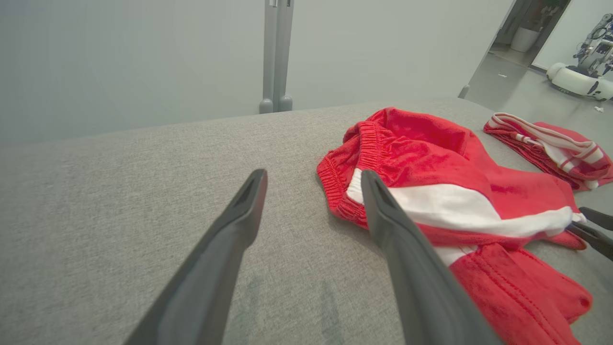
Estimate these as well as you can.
Input: Is the spot at pixel (232,235) nearer to the camera than the gathered waistband at pixel (368,139), or the other way round?
Output: the spot at pixel (232,235)
Input: Camera-to-spot at pixel (196,230) range? No need to be exact. Write numbers in words.
Output: seventeen centimetres
Input: At what distance from the camera does the spot at pixel (391,224) appear? No need to be exact. Write numbers in words.
Output: eight centimetres
Input: Estimate, in the real 3D scene, the distance from the spot at pixel (297,315) to the gathered waistband at pixel (368,139). No need to be exact. Write numbers in words.
Output: fourteen centimetres
Input: Is the spot at pixel (151,245) farther from the camera than the spot at pixel (387,78)?
Output: no
Input: The spot at pixel (297,315) — depth? No need to be exact. Write numbers in words.
Output: fourteen centimetres
Input: How much distance separates the camera from the spot at pixel (377,208)? No need to be exact. Write numbers in words.
Output: eight centimetres
